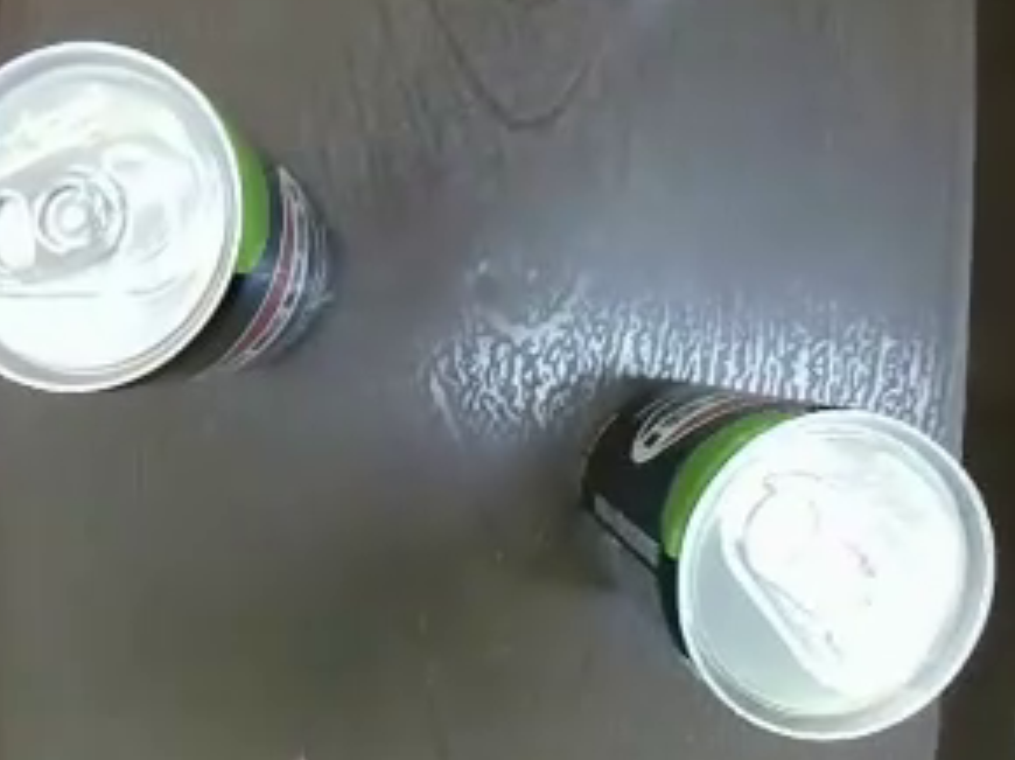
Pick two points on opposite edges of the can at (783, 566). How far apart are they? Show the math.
Real span ≈ 5.0 cm
Edge pixels: (760, 727), (807, 409)
Span in pixels = √((807 − 760)² + (727 − 409)²) = 321 px
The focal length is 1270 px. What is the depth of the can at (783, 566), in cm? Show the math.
Depth = focal length × real span ÷ span in pixels = 1270 × 5.0 ÷ 321 = 19.8 cm
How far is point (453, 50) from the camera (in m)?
0.295
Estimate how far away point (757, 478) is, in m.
0.189
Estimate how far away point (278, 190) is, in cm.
21.7
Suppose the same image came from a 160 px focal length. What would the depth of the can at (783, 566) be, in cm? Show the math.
Depth = focal length × real span ÷ span in pixels = 160 × 5.0 ÷ 321 = 2.5 cm
